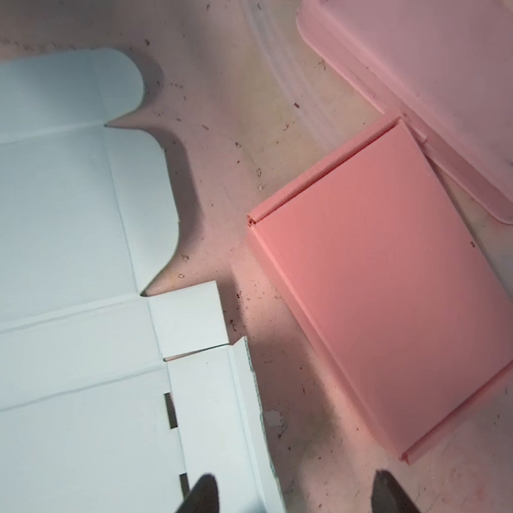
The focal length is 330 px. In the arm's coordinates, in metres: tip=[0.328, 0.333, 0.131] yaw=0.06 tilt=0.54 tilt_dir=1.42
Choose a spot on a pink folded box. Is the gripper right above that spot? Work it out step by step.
Pink folded box: at (386, 326)
Spot straight below the gripper: (264, 399)
Error right in the picture ≈ 0.064 m
Error up in the picture ≈ 0.043 m
Picture right, in the arm's axes = (cos(yaw), sin(yaw)) = (cos(0.06), sin(0.06)) = (0.998, 0.060)
Picture up, in the arm's axes = (-sin(yaw), cos(yaw)) = (-0.060, 0.998)
Move = error right × picture right + error up × picture up = 0.064 × (0.998, 0.060) + 0.043 × (-0.060, 0.998) = (0.061, 0.047) m
Goal = tip + move = (0.328, 0.333) + (0.061, 0.047) = (0.389, 0.380) m
Distance to move = √(0.061² + 0.047²) = 0.077 m
Lined up (within 0.02 m)? 0.077 ≥ 0.02, so no
